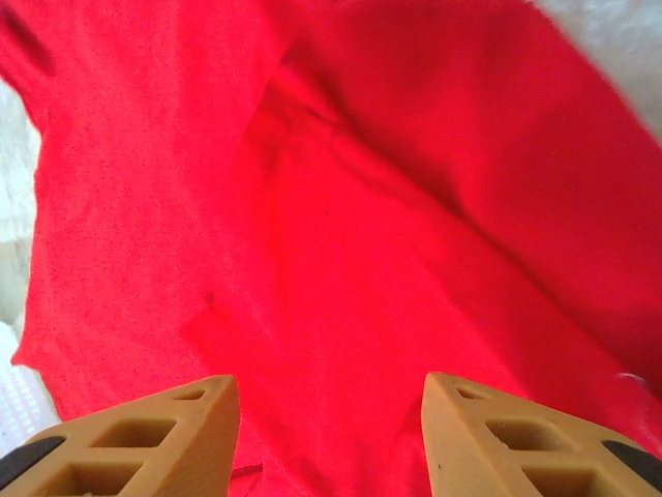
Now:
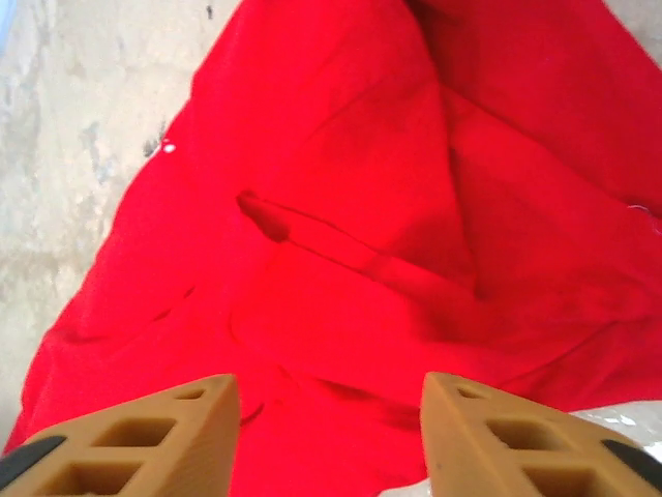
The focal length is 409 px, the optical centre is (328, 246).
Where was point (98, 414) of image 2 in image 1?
on the gripper
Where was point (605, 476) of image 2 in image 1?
on the gripper
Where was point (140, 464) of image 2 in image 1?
on the gripper
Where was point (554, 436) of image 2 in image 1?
on the gripper
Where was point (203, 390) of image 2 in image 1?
on the gripper
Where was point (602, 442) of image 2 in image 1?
on the gripper
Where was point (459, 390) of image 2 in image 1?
on the gripper
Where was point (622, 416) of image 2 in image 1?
out of view
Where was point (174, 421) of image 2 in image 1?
on the gripper
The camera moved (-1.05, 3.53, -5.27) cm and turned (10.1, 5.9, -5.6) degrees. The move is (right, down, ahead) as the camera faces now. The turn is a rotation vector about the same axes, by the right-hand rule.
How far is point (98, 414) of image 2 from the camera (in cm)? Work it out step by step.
Match in image 1: it moves with the camera, so can't triangulate
Depth: about 7.1 cm
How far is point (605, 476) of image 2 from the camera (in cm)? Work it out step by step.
Match in image 1: it moves with the camera, so can't triangulate
Depth: about 5.5 cm
